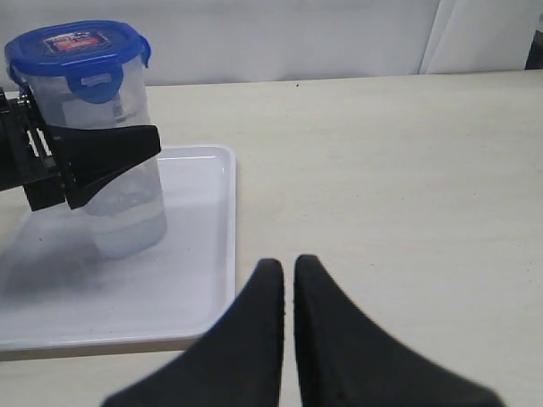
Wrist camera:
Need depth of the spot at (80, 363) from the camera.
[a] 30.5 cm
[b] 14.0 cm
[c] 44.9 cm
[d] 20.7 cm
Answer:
[a] 30.5 cm
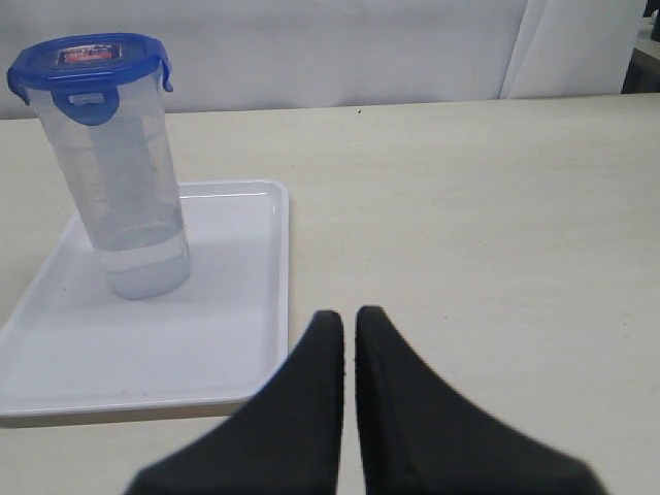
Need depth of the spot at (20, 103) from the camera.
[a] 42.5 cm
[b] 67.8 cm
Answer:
[b] 67.8 cm
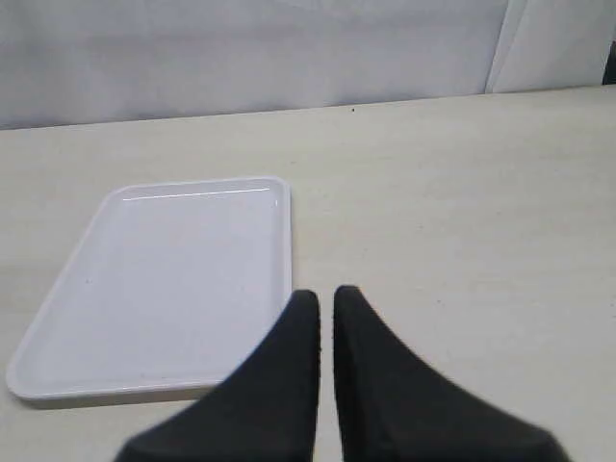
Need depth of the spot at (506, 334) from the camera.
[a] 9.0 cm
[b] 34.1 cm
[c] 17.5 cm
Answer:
[b] 34.1 cm
